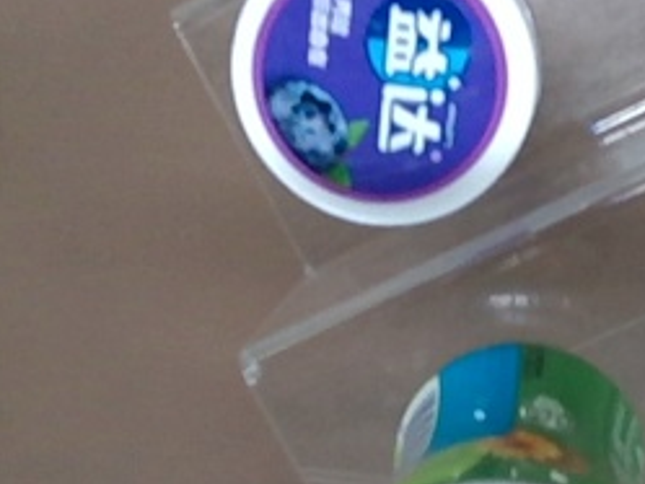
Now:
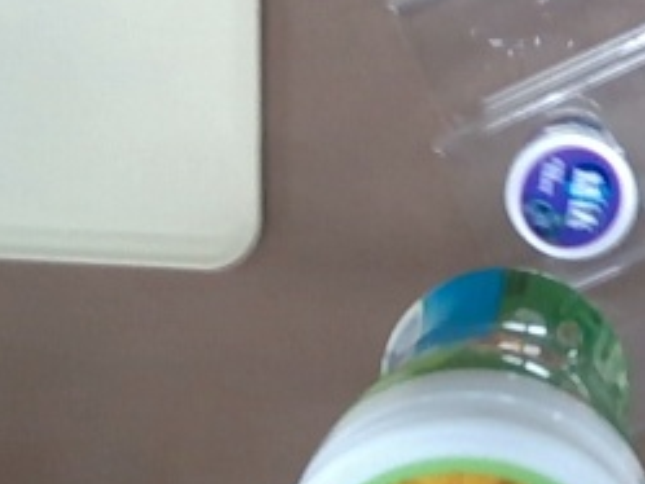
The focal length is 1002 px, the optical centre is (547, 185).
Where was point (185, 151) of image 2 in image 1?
out of view
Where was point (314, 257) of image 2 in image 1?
[41, 237]
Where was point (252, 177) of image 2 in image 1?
out of view
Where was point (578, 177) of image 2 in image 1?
[397, 26]
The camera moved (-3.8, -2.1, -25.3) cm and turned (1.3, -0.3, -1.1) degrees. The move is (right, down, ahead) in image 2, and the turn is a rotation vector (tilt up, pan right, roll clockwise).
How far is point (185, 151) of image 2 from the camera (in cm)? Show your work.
Same point in image 1: out of view, so can't triangulate
Depth ≈ 60.0 cm
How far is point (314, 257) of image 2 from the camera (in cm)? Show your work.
Same point in image 1: (41, 237)
Lens distortion: small
Without the rotation = (41, 237) rotated by (-1.3, 0.3, 1.1) degrees = (46, 250)
Disparity in x = 46 - 314 = -268 px
Pixels from centre = 46 - 547 = -501 px
Depth = (focal length × move right - pixels from centre × move ahead) / disparity = (1002 × (-3.8) - (-501) × (-25.3)) / (-268) = (-3807.6 - 12675.3) / (-268) = -16482.9 / (-268) = 61.5 cm
